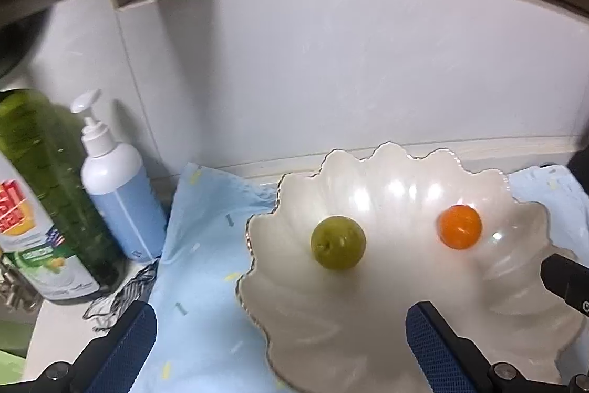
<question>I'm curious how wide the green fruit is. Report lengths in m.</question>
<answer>0.048 metres</answer>
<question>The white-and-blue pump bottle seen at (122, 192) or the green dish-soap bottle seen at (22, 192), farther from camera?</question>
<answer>The white-and-blue pump bottle</answer>
